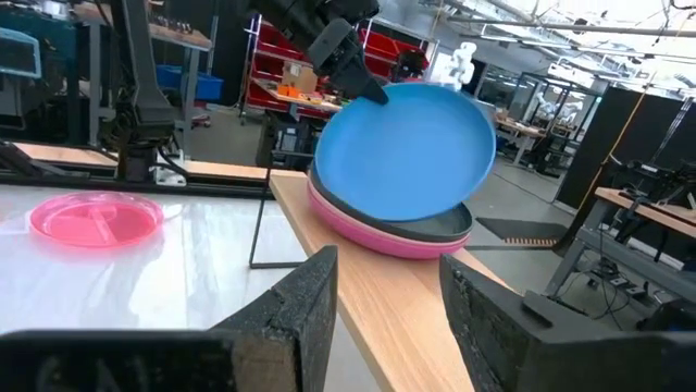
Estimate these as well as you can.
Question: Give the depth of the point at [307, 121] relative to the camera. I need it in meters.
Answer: around 3.01 m

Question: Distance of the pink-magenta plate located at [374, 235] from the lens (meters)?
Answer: around 0.32 m

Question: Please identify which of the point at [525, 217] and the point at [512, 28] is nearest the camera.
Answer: the point at [525, 217]

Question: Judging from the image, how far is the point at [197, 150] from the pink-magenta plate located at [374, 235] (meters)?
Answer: around 2.80 m

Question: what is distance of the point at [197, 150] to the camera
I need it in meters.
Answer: around 2.80 m

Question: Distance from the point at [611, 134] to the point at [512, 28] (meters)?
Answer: around 2.19 m

